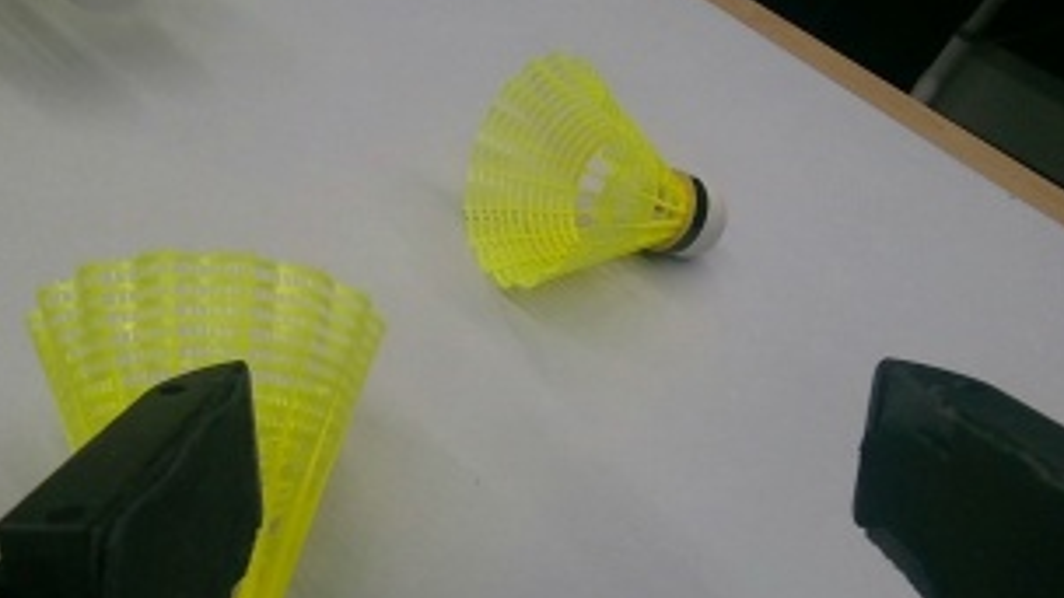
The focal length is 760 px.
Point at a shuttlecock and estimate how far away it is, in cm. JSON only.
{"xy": [579, 201], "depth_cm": 24.8}
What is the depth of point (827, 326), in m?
0.25
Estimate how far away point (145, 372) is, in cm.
11.5
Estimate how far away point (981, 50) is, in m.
1.40
